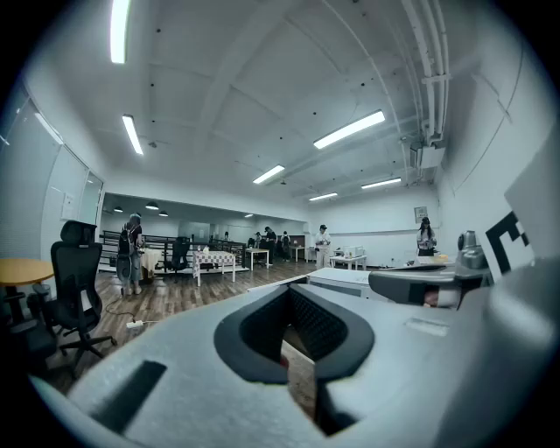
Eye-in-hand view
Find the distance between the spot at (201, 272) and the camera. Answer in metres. 3.437 metres.
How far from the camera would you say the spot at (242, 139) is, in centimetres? 298.4 centimetres.
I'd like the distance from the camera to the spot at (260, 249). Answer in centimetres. 519.0 centimetres.
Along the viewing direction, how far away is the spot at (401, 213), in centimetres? 382.4 centimetres.
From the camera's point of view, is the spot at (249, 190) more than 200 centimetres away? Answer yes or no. Yes.
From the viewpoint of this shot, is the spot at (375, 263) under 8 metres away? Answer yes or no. Yes.
